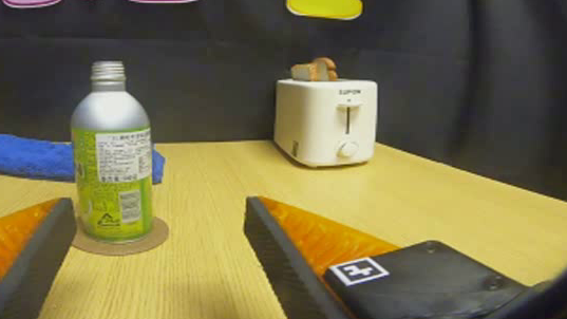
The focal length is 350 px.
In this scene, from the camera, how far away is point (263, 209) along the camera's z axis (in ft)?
0.494

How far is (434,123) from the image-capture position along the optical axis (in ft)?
2.664

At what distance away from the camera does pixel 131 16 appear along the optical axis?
473 millimetres

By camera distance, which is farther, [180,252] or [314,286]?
[180,252]

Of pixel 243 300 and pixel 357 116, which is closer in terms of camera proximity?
pixel 243 300

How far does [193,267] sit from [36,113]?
1.537 feet

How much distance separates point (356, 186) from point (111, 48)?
1.539ft

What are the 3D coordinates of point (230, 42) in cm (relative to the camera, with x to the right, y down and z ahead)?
(-8.9, -23.7, 56.8)

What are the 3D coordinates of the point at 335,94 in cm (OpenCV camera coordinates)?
(7.9, -10.3, 49.0)

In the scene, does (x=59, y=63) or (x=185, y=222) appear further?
(x=59, y=63)

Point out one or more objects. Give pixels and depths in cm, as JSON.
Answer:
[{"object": "light wood-grain table", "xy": [177, 315], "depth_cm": 19.7}, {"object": "bottle", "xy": [112, 151], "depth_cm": 22.8}, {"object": "white toaster", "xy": [325, 120], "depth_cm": 50.9}]

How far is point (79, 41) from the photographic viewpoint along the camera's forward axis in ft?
1.493

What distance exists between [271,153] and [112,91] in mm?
411

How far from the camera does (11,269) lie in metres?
0.074

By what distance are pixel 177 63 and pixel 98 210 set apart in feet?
1.281

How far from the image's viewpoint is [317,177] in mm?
503

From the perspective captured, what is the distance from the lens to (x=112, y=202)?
9.63 inches

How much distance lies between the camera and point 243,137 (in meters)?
0.682
